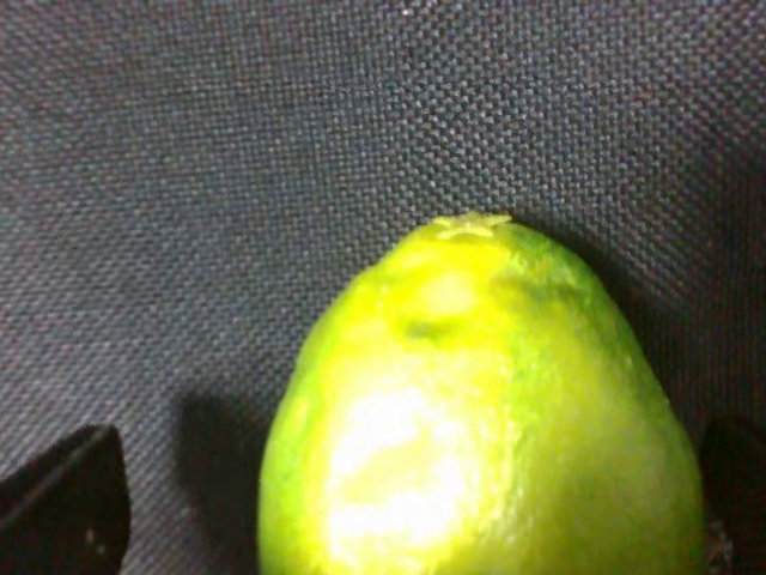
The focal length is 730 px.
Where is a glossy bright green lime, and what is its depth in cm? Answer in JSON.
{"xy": [476, 424], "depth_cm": 8.6}
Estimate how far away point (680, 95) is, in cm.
12.9
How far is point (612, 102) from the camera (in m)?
0.13
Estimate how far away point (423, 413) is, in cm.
8.7
